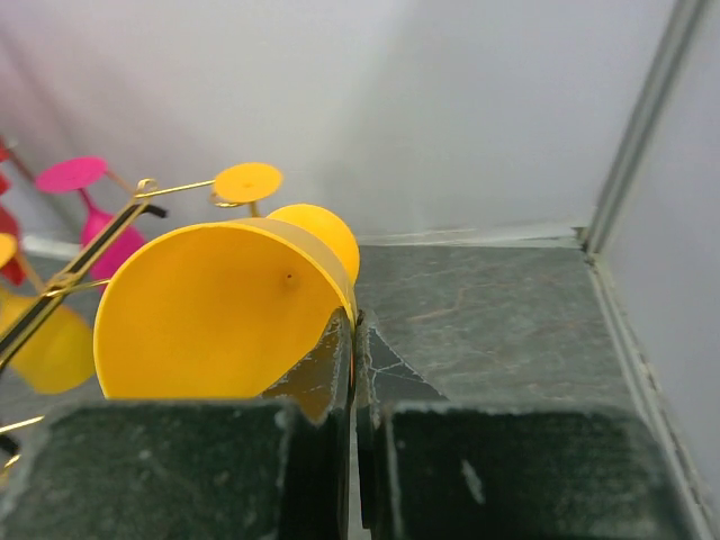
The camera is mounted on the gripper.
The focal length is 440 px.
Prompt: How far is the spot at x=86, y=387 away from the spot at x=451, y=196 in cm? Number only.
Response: 63.3

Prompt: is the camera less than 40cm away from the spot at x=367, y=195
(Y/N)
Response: N

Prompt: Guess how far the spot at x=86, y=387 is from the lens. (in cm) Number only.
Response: 63.3

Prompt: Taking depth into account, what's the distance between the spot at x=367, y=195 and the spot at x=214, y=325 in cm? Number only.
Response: 58.6

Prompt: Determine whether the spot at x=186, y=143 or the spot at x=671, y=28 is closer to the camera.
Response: spot at x=671, y=28

